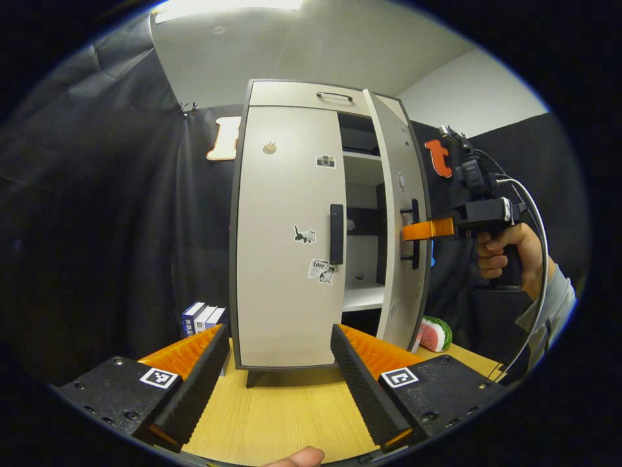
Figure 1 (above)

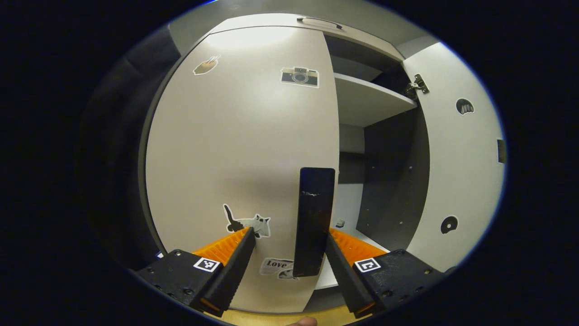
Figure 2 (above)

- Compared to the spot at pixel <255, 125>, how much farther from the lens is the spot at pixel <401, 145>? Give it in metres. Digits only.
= 0.139
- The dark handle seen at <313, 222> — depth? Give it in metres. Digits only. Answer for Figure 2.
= 0.113
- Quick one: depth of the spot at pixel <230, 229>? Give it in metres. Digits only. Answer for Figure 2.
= 0.135
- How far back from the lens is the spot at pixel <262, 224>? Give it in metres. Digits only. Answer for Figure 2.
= 0.139
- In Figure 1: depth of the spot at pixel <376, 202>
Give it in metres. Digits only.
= 0.786
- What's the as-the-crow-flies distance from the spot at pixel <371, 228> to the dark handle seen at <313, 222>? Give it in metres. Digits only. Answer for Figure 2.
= 0.400
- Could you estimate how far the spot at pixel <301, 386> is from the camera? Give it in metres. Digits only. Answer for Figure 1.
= 0.441
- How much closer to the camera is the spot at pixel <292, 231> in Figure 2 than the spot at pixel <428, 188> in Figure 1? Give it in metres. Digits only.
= 0.688
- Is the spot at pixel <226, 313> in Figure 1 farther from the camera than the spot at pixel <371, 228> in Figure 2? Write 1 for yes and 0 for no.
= 1
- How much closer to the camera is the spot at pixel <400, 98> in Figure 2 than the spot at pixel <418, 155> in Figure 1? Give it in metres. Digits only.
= 0.311
